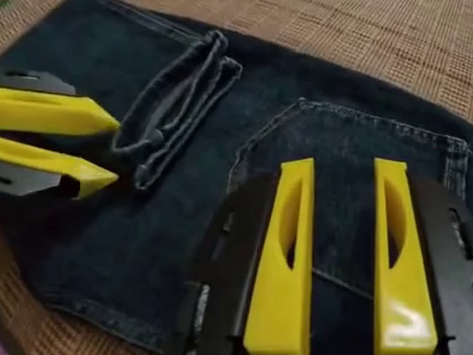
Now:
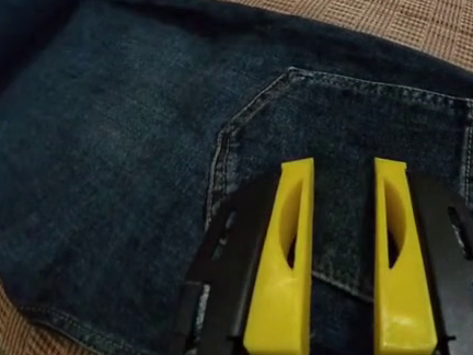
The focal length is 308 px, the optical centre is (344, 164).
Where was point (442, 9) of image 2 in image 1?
[433, 53]
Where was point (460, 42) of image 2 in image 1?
[446, 84]
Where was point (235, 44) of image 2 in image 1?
[253, 74]
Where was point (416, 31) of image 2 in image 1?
[409, 73]
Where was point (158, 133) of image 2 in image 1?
[182, 146]
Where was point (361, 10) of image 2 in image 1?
[362, 51]
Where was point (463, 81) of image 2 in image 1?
[446, 120]
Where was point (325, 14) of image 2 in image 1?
[331, 53]
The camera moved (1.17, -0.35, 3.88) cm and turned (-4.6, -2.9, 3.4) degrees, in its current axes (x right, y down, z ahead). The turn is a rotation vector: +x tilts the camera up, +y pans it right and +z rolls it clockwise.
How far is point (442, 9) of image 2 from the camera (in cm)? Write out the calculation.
Match in image 1: (433, 53)
Lens distortion: too large to triangulate
Estimated depth ≈ 30.1 cm
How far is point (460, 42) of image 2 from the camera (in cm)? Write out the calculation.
Match in image 1: (446, 84)
Lens distortion: too large to triangulate
Estimated depth ≈ 27.7 cm
